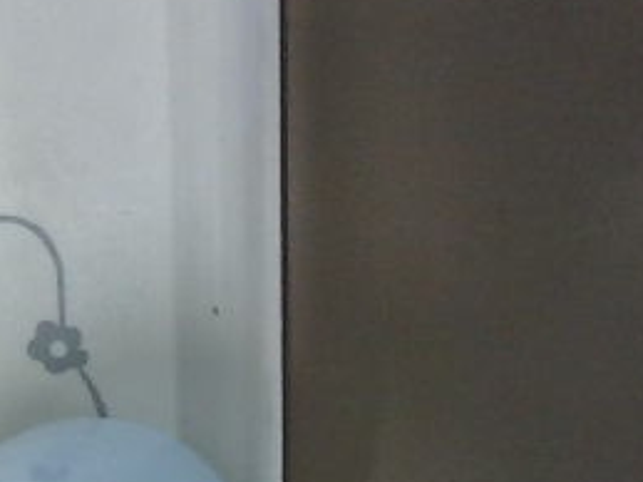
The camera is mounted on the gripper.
Input: how far away is the spot at (182,229) from the spot at (150,21)
In mm, please.
Output: 37 millimeters
Input: how far away is the spot at (500,103) from the spot at (63,470)
In mm, please.
Output: 102 millimeters
Input: how far away is the spot at (574,431) from the spot at (65,301)
In mm, please.
Output: 98 millimeters
Input: For this photo, is the spot at (150,21) or the spot at (63,470) closer to the camera?
Output: the spot at (63,470)
Input: Guess how far the spot at (500,103) is from the lens. In mm, please.
Output: 213 millimeters
Input: Let me know the depth of the spot at (574,431). In mm, please.
Output: 219 millimeters
